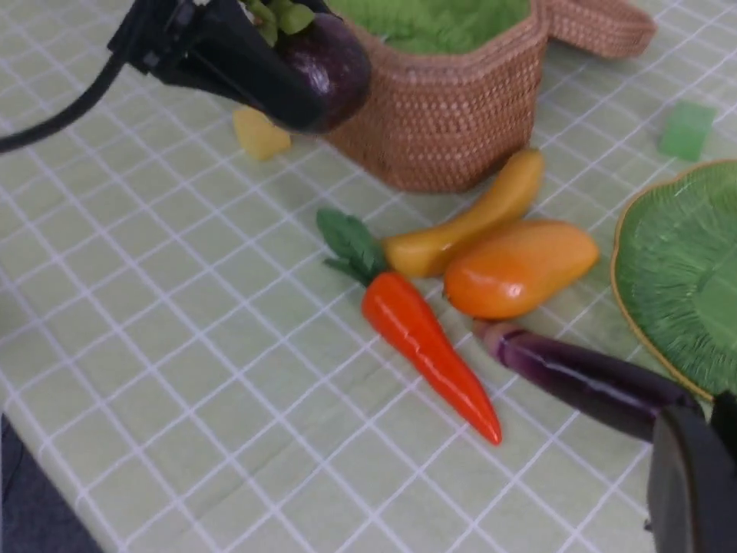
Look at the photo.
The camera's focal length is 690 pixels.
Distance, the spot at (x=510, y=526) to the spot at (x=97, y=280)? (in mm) 373 millimetres
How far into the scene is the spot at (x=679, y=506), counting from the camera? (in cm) 8.1 centimetres
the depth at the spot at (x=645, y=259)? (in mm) 531 millimetres
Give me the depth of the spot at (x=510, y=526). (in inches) 16.6 inches
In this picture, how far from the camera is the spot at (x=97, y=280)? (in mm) 579 millimetres
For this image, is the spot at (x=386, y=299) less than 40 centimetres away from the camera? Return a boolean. False
